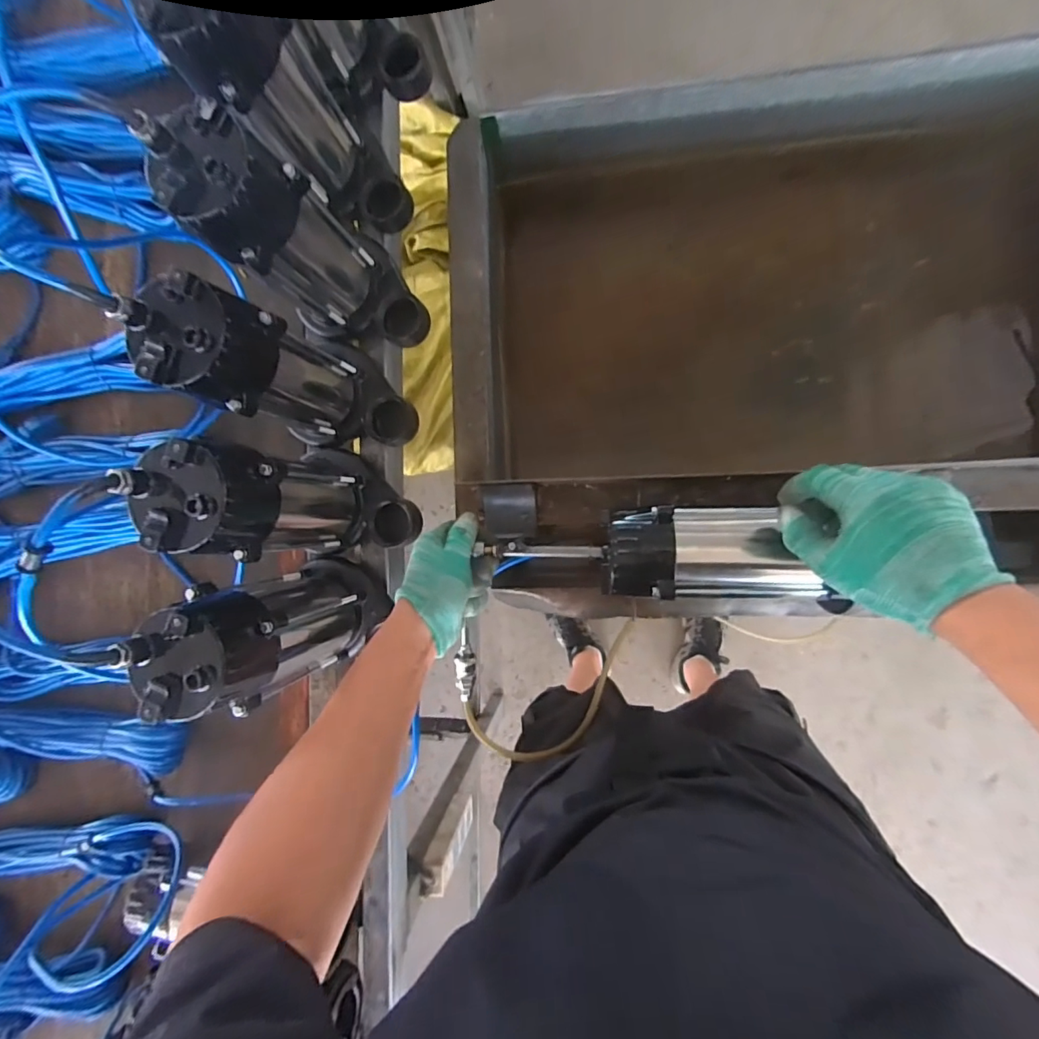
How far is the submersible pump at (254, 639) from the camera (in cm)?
47.1
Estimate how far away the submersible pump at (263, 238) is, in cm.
46.3
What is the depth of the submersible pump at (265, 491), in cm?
46.9
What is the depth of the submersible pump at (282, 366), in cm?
46.6
